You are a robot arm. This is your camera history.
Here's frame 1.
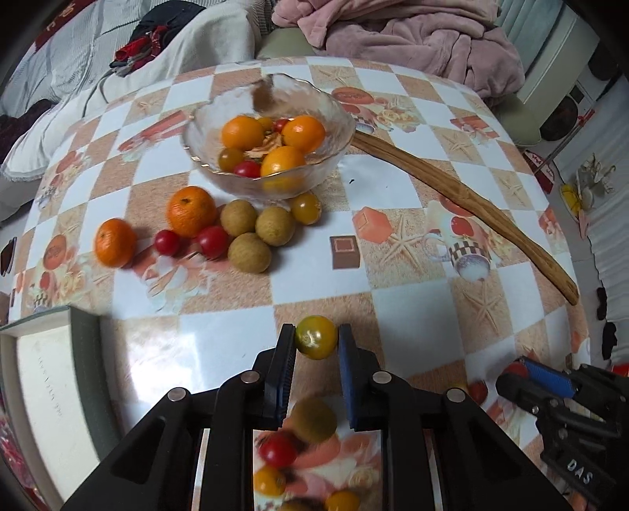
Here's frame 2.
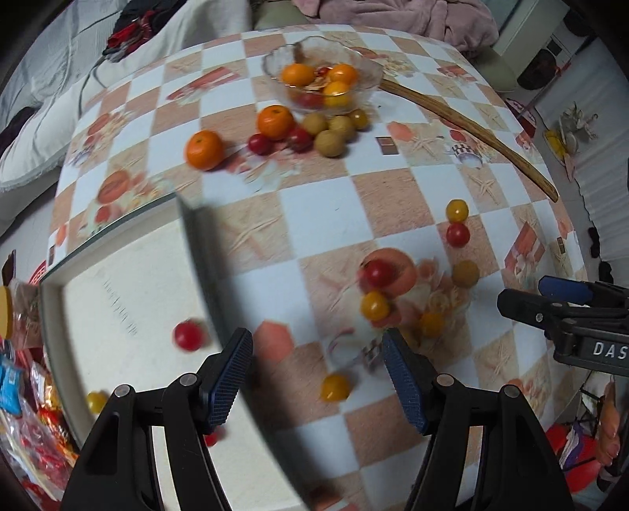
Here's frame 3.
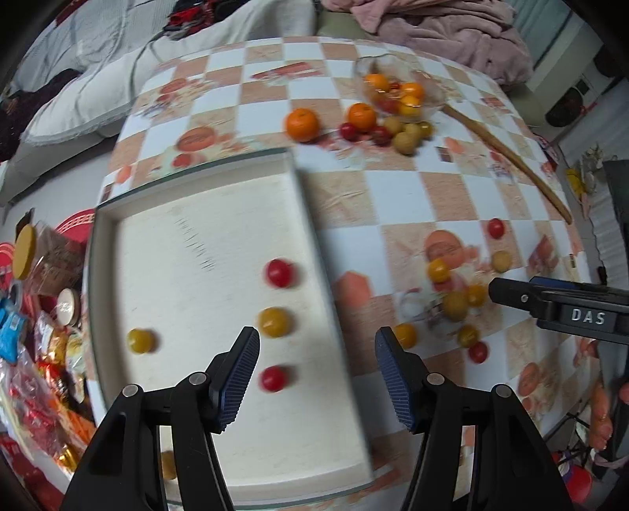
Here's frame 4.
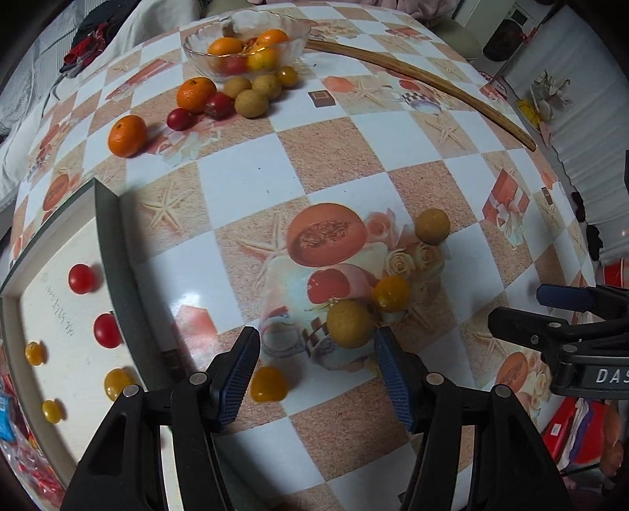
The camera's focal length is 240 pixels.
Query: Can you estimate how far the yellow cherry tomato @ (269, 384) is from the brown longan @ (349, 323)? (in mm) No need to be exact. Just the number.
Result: 53
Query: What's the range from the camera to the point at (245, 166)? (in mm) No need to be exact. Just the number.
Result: 158
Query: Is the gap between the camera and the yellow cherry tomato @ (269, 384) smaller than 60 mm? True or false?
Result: False
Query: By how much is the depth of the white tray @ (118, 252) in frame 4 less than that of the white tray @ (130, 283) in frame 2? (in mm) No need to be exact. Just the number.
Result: 43
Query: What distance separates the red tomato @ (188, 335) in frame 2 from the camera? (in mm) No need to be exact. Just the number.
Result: 146
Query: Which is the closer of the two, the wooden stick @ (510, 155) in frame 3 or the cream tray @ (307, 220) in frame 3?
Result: cream tray
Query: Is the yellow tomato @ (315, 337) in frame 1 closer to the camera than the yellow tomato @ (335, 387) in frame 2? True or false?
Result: True
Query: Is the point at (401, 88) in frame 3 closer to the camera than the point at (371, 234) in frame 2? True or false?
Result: False
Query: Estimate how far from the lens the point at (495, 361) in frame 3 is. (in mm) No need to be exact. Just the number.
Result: 191
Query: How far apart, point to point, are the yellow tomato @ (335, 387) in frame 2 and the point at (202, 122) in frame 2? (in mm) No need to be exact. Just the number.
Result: 285
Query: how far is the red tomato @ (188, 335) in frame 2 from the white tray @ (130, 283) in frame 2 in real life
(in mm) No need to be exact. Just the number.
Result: 84
